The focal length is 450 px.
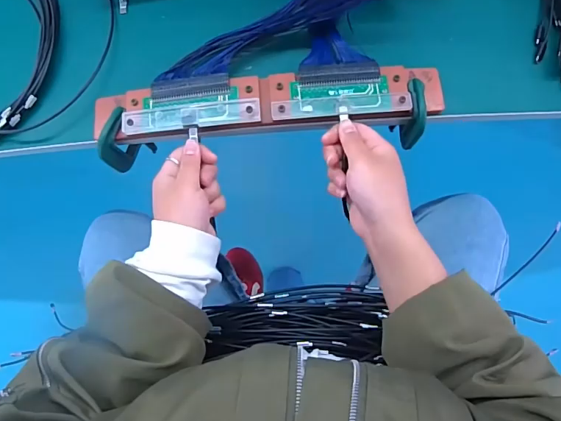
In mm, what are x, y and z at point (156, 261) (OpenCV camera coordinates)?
(-110, 46, 389)

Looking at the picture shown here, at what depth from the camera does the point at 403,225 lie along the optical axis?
0.38m

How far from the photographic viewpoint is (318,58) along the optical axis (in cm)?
43.8

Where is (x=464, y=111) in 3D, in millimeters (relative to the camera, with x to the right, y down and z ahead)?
(196, -102, 441)

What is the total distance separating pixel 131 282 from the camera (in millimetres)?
369

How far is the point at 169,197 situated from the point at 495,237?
44.5cm

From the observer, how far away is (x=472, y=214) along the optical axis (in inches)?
23.37

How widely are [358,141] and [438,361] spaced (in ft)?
0.69

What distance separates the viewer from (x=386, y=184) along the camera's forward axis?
38.4cm

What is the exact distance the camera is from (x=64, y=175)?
1180mm

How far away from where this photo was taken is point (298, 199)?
46.32 inches

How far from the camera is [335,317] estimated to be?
0.50 meters

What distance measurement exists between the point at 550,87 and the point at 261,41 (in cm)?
34.1

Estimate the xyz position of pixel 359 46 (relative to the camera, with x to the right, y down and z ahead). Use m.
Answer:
(0.083, -0.167, 0.437)

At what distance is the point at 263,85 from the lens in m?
0.44
